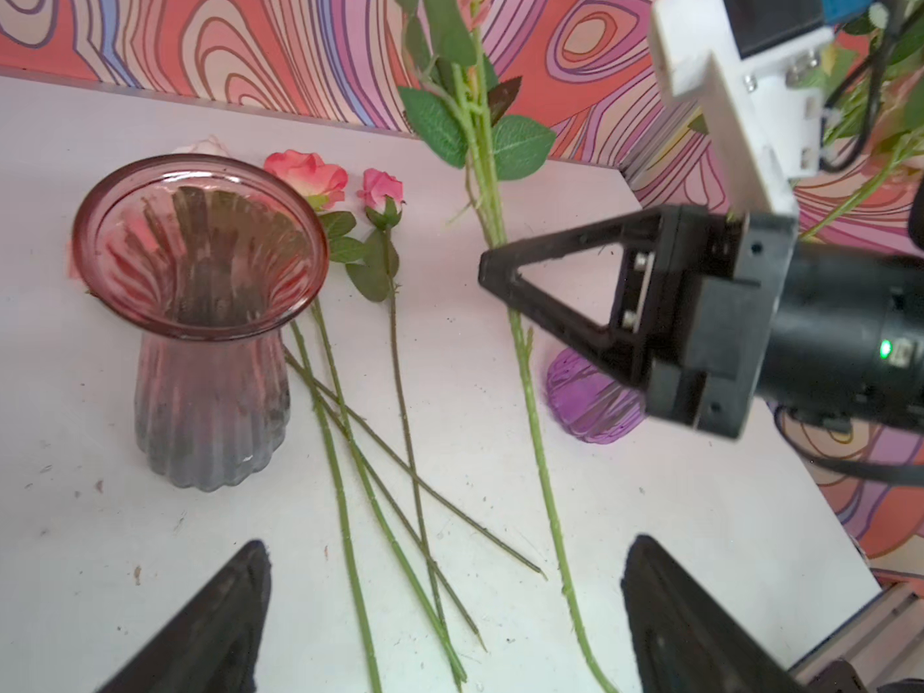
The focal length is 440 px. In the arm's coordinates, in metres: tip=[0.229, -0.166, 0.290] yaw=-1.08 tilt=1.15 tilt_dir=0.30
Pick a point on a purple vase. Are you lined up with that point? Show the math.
Purple vase: at (595, 406)
Where the gripper would land if lowered vertically: (276, 644)
Gap right in the picture ~ 0.270 m
Gap up in the picture ~ 0.189 m
Picture right, in the arm's axes = (cos(yaw), sin(yaw)) = (cos(-1.08), sin(-1.08)) = (0.471, -0.882)
Picture up, in the arm's axes = (-sin(yaw), cos(yaw)) = (0.882, 0.471)
Move = gap right * picture right + gap up * picture up = 0.270 * (0.471, -0.882) + 0.189 * (0.882, 0.471) = (0.294, -0.149) m
Goal = tip + move = (0.229, -0.166) + (0.294, -0.149) = (0.523, -0.315) m
Distance to move = sqrt(0.294**2 + (-0.149)**2) = 0.330 m
Lined up (within 0.02 m)? 0.330 >= 0.02, so no
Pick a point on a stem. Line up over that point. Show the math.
Stem: at (341, 499)
Where the gripper would land if lowered vertically: (276, 644)
Gap right in the picture ~ 0.032 m
Gap up in the picture ~ 0.092 m
Picture right, in the arm's axes = (cos(yaw), sin(yaw)) = (cos(-1.08), sin(-1.08)) = (0.471, -0.882)
Picture up, in the arm's axes = (-sin(yaw), cos(yaw)) = (0.882, 0.471)
Move = gap right * picture right + gap up * picture up = 0.032 * (0.471, -0.882) + 0.092 * (0.882, 0.471) = (0.096, 0.015) m
Goal = tip + move = (0.229, -0.166) + (0.096, 0.015) = (0.325, -0.151) m
Distance to move = sqrt(0.096**2 + 0.015**2) = 0.097 m
Already lined up (within 0.02 m)? 0.097 >= 0.02, so no
